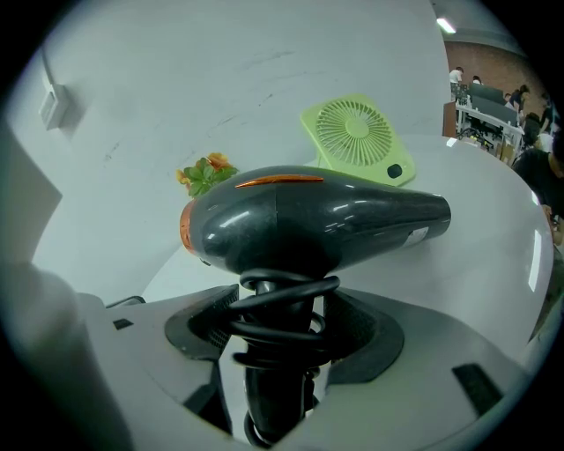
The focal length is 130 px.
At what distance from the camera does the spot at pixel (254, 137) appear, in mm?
Roughly 270 millimeters.
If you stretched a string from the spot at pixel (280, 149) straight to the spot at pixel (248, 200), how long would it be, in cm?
Roughly 29.0 centimeters.
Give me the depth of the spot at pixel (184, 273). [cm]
Roughly 25.2 centimeters.
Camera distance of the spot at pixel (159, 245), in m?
Roughly 0.324 meters.
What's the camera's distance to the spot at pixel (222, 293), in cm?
Roughly 8.7 centimeters.
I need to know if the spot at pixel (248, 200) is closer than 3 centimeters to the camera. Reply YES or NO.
NO.
